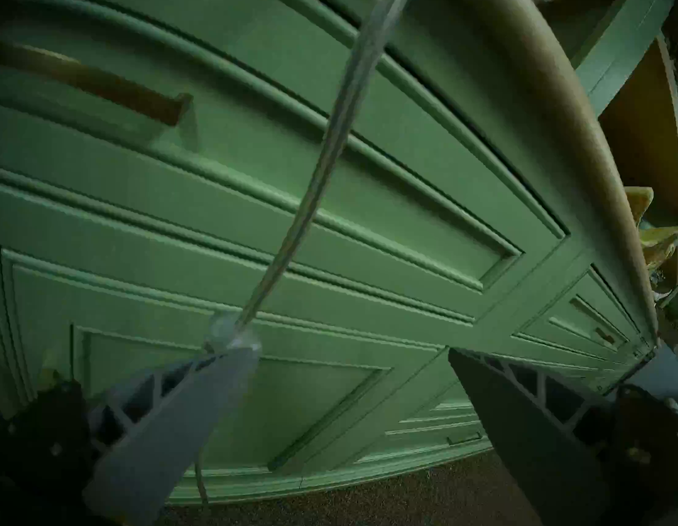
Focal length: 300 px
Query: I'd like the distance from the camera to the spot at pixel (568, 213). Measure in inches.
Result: 9.5 in
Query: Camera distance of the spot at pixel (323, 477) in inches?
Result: 23.7 in
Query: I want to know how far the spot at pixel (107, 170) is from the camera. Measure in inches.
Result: 5.0 in
